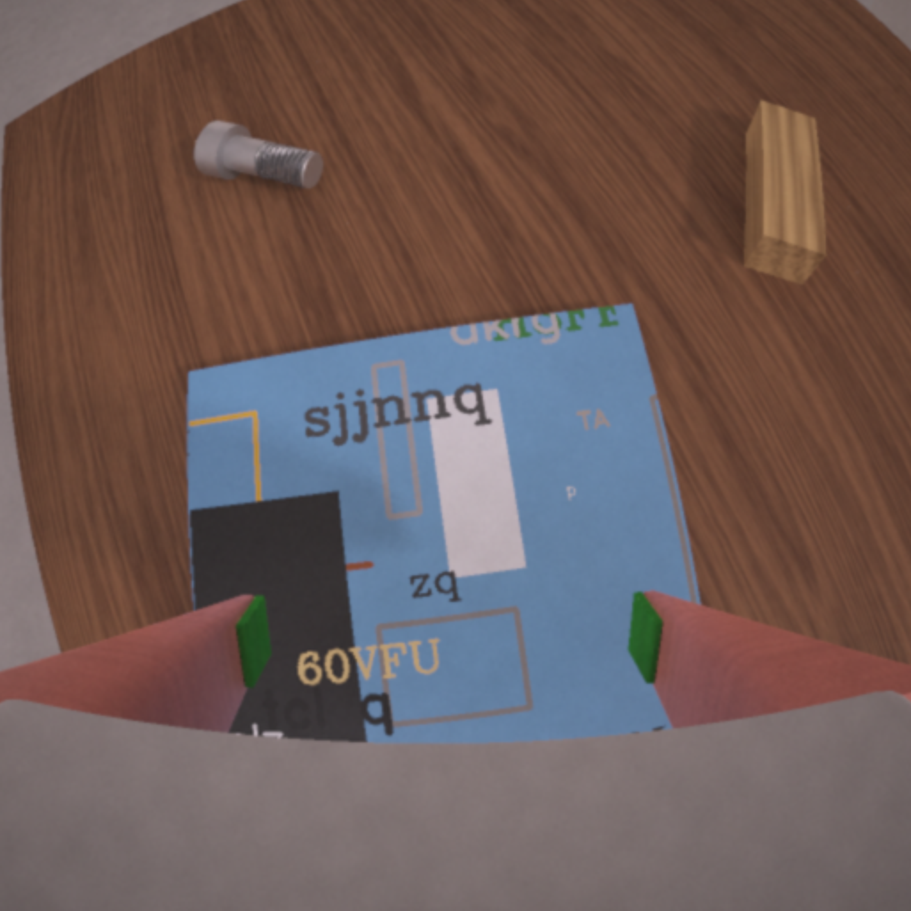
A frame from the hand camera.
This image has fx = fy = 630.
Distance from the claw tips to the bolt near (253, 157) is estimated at 202 millimetres.
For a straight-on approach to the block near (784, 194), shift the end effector 130 millimetres right and 119 millimetres up.
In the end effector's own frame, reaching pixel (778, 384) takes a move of 121 millimetres right, 45 millimetres up and 89 millimetres forward.
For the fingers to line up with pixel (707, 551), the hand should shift 86 millimetres right.
